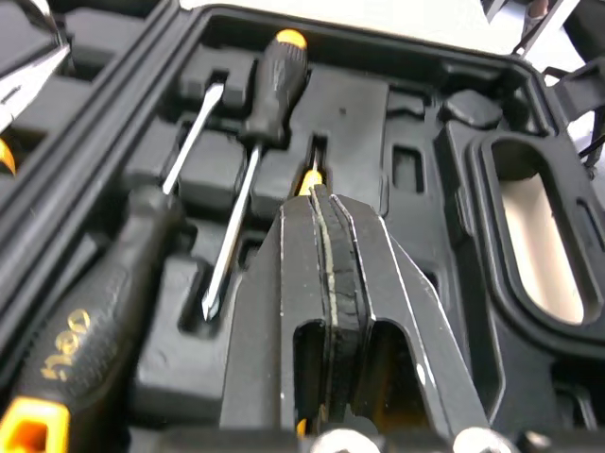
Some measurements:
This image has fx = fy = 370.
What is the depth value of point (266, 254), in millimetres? approximately 68 mm
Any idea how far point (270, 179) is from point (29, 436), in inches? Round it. approximately 4 in
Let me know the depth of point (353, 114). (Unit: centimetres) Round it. approximately 17 cm
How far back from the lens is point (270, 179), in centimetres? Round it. approximately 14 cm
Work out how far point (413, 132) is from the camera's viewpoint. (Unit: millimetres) approximately 184 mm
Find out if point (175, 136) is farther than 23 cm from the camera no
